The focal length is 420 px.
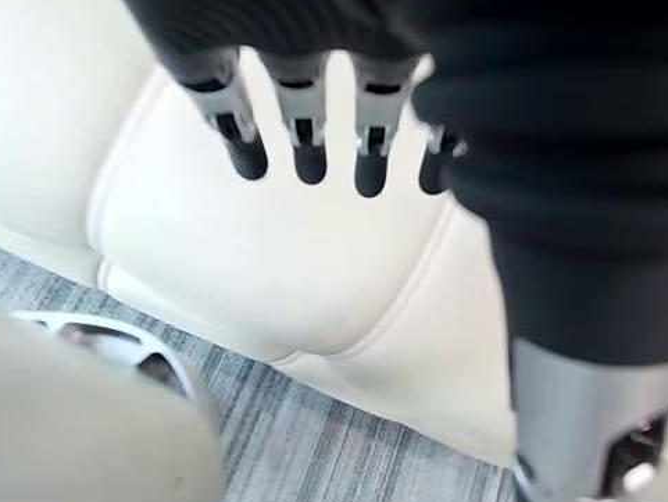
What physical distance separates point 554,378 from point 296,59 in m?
0.06

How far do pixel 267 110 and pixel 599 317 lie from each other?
0.781ft

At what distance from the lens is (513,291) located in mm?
62

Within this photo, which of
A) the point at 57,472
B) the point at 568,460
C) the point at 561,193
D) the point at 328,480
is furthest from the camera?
the point at 328,480

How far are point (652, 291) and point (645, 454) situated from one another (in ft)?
0.07

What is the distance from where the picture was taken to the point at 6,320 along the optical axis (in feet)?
0.40

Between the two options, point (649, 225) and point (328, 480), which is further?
point (328, 480)

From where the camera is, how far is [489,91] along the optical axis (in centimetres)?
4.4

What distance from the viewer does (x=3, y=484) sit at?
116 mm

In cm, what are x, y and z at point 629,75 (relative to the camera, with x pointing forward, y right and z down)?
(3.7, 2.6, -1.5)

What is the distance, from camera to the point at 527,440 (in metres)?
0.07

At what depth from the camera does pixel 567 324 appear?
0.190 ft

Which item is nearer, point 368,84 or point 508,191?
point 508,191

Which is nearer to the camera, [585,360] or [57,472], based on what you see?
[585,360]

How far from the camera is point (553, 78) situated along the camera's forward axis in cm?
4.0

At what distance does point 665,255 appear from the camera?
0.05 m

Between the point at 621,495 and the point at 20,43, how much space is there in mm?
303

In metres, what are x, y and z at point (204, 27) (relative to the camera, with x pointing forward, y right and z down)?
(0.065, -0.019, -0.032)

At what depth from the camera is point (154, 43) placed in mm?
75

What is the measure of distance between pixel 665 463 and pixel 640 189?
0.36 metres

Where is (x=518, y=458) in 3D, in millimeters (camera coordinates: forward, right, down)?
(76, 36, 40)

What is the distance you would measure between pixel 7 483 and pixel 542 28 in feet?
0.53

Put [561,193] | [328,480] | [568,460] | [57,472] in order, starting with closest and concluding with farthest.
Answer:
1. [561,193]
2. [568,460]
3. [57,472]
4. [328,480]
